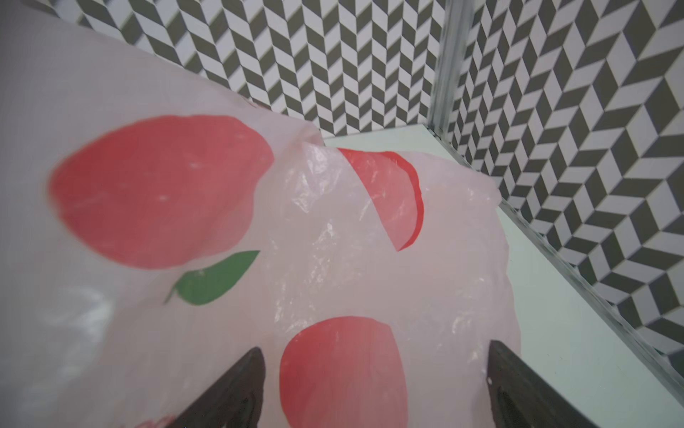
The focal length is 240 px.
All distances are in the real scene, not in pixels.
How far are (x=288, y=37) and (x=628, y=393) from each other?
19.45 inches

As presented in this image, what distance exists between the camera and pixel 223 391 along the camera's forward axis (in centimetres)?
6.8

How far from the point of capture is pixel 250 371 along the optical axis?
82 millimetres

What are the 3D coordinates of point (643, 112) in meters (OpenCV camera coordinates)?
(0.234, -0.086, 0.198)

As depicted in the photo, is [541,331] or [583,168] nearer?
[541,331]

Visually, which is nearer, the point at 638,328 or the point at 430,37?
the point at 638,328

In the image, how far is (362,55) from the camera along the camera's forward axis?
0.368 metres

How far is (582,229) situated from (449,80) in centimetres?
28.1

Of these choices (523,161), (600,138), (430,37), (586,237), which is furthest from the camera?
(430,37)

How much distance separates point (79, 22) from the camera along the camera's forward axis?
26.8 cm

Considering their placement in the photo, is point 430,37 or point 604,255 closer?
point 604,255

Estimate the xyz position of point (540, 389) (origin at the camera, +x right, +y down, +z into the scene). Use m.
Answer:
(0.049, 0.043, 0.066)

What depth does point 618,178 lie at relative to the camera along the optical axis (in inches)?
8.90

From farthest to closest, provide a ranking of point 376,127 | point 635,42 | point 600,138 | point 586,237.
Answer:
point 376,127, point 586,237, point 600,138, point 635,42

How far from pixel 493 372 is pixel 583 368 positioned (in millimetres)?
180

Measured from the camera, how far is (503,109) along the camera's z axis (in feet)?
1.073

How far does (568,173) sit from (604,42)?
11.6cm

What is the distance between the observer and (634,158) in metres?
0.211

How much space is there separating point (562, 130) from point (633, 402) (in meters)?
0.238

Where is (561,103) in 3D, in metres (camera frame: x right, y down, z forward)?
(0.215, -0.119, 0.257)

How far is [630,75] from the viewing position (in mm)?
201

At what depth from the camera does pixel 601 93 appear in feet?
0.727

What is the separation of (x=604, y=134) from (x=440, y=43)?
0.871 feet
